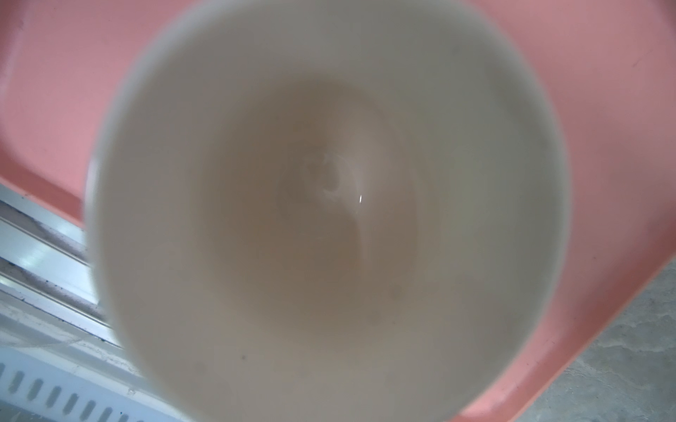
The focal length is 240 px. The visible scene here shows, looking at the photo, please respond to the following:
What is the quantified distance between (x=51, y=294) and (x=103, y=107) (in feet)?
0.37

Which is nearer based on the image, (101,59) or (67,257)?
(101,59)

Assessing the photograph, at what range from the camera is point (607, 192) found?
15.7 cm

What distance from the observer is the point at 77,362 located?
0.499ft

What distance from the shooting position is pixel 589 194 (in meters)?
0.16

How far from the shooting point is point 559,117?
5.60 inches

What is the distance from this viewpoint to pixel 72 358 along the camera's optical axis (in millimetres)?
151

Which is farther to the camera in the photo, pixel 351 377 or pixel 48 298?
pixel 48 298

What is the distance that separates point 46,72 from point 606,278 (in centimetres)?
36.0

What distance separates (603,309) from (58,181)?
1.176 ft

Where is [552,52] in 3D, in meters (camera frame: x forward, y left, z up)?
(0.133, -0.126, 0.091)

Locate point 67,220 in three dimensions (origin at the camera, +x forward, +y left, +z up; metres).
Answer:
(0.122, 0.133, 0.004)

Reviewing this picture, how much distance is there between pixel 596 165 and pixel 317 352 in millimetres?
205

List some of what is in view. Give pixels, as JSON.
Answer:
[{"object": "cup", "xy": [329, 204]}]

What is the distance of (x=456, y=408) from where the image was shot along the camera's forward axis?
0.197 ft

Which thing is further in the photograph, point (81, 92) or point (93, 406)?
point (93, 406)

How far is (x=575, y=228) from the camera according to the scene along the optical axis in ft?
0.53

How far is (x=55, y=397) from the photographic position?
0.16m
